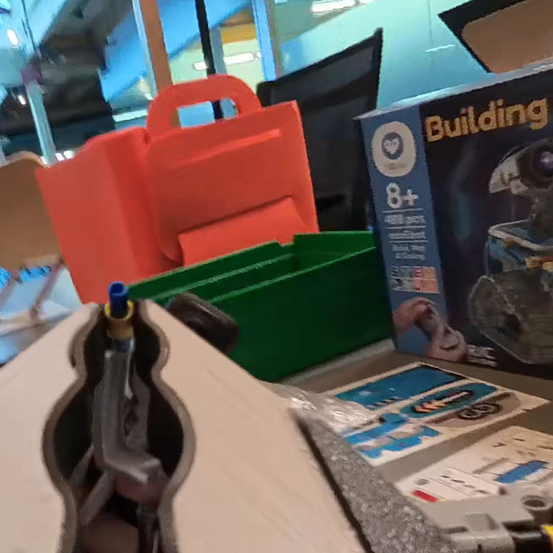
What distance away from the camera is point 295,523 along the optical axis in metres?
0.075

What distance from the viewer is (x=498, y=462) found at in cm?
38.9

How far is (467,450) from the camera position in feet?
1.347

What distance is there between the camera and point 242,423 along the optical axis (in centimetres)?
9.3

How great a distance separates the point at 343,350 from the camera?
2.065 ft
